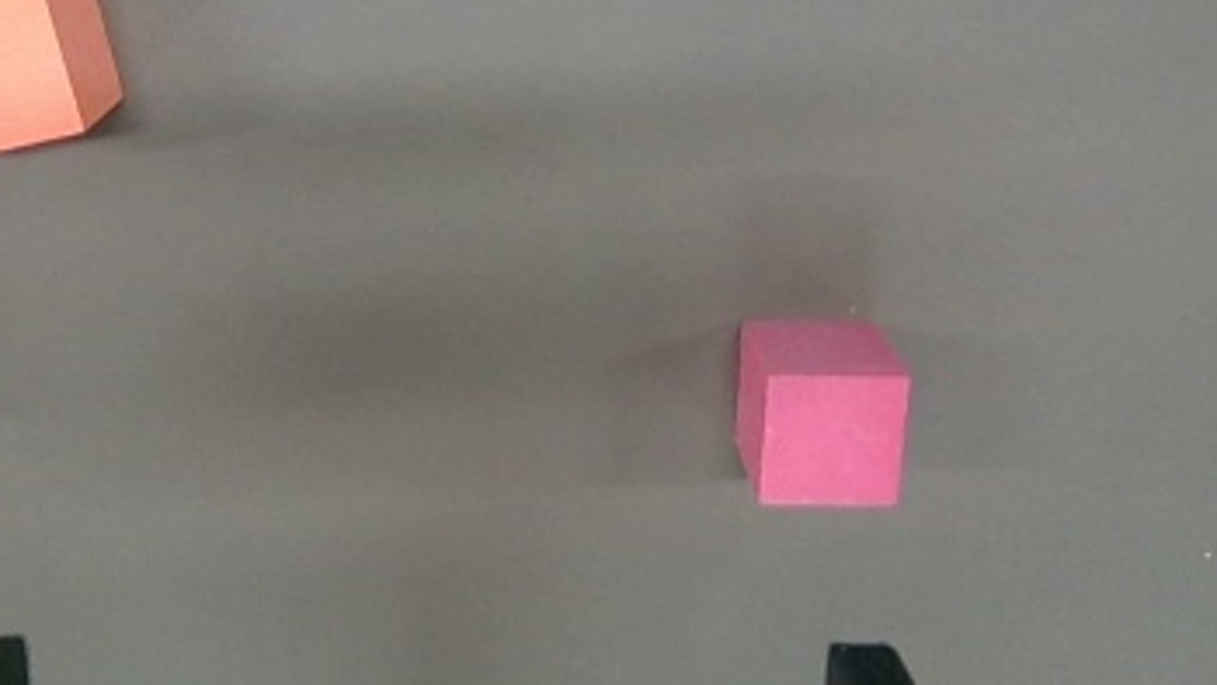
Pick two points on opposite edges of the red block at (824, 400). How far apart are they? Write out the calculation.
Real span ≈ 7.9 cm
Edges: (824, 321), (824, 505)
Span in the image = 505 − 321 = 184 px
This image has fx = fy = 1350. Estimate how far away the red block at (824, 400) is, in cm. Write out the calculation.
Depth = focal length × real span ÷ span in the image = 1350 × 7.9 ÷ 184 = 58.0 cm
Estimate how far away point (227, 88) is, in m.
0.570
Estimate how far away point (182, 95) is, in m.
0.570
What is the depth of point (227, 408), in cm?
61.0
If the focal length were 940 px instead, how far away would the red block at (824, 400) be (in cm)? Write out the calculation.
Depth = focal length × real span ÷ span in the image = 940 × 7.9 ÷ 184 = 40.4 cm
